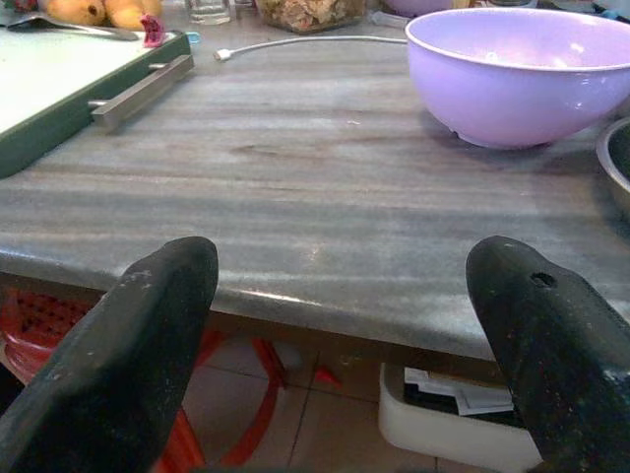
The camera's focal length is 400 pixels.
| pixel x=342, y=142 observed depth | 27 cm |
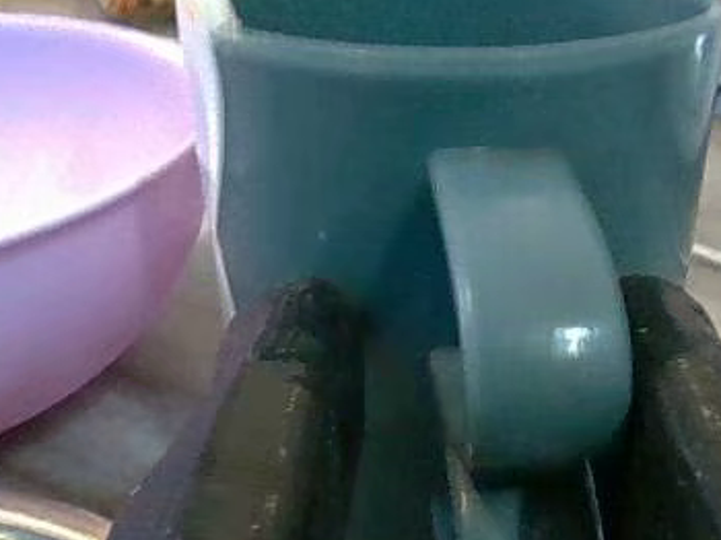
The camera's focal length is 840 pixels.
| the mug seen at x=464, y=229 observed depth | 8 cm |
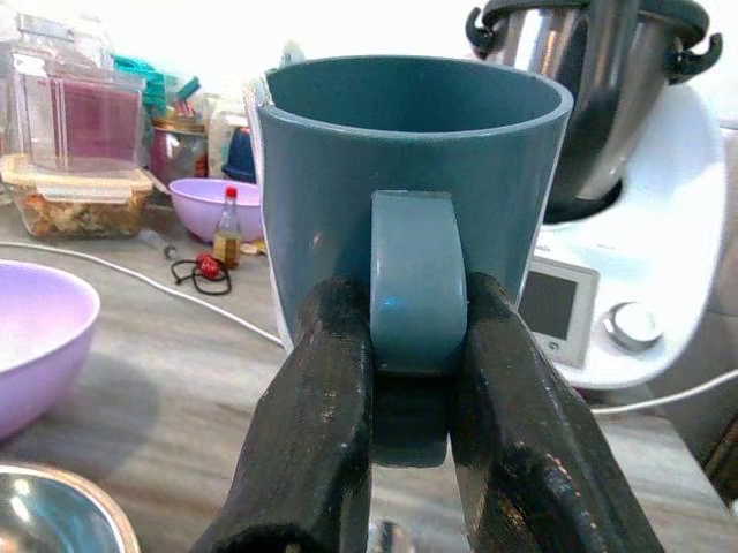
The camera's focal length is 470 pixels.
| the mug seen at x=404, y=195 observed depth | 8 cm |
